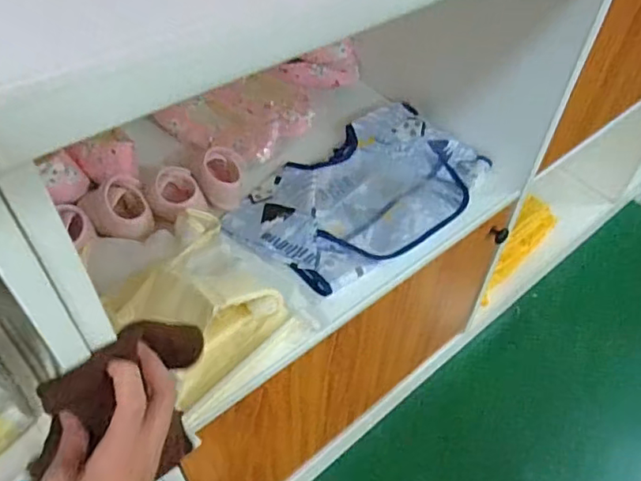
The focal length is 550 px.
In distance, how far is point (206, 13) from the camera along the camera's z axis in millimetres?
871

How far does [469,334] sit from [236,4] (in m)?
0.725

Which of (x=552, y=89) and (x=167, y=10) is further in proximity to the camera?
(x=167, y=10)

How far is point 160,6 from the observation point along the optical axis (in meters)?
0.834

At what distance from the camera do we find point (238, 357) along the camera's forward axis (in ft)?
1.940

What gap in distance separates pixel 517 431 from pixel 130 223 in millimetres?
965

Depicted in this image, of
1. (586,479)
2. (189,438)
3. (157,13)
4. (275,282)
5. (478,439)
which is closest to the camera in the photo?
(189,438)

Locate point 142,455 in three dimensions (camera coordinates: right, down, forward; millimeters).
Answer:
(-119, 144, 378)

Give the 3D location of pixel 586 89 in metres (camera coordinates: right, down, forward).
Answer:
(0.359, -0.203, 0.730)

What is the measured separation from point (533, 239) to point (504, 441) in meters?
0.456

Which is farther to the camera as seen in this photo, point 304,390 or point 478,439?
point 478,439

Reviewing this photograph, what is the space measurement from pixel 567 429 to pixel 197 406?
0.922 meters

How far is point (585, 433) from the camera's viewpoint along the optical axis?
3.741ft

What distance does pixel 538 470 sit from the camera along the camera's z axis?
117.2 cm

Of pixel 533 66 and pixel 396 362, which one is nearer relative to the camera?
pixel 533 66

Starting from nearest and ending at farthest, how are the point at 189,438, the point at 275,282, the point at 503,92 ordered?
1. the point at 189,438
2. the point at 275,282
3. the point at 503,92

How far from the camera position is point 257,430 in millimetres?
662

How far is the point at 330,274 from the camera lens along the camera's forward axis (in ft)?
2.153

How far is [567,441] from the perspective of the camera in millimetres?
1156

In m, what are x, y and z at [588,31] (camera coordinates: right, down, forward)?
(0.299, -0.234, 0.605)

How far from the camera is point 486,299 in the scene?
105.5 centimetres

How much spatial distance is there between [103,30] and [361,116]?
388 millimetres

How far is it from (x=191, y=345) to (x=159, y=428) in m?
0.089
